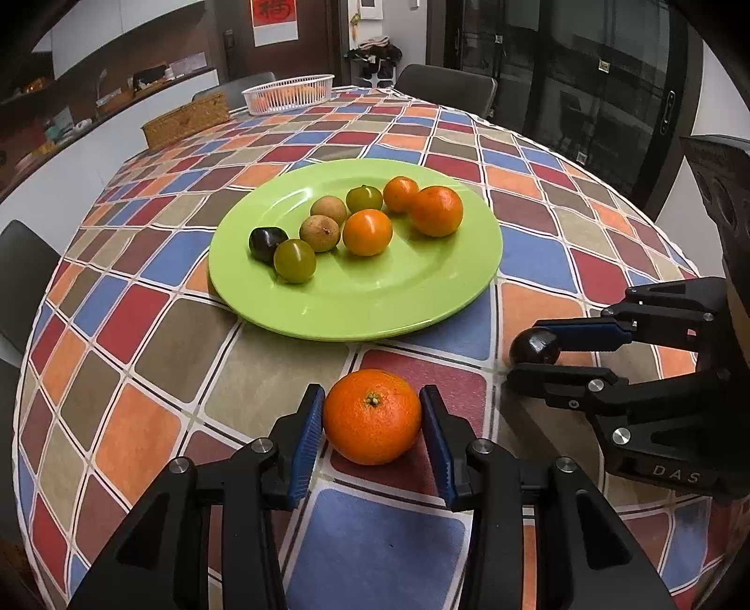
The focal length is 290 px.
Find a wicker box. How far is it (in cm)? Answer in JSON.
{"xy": [204, 113], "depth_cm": 53.7}
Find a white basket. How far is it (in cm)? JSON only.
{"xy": [290, 94], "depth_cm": 54.8}
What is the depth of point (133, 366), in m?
0.15
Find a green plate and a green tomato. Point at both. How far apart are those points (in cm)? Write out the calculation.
Green plate: at (404, 289), depth ≈ 16.7 cm
Green tomato: at (293, 257), depth ≈ 16.6 cm
Offset in the image plane ≈ 6.9 cm
Depth offset = 16.7 − 16.6 = 0.1 cm
Total distance = √(offset in the image plane² + depth offset²) = √(6.9² + 0.1²) = 6.9 cm
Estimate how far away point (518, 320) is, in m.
0.17
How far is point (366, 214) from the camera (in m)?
0.18
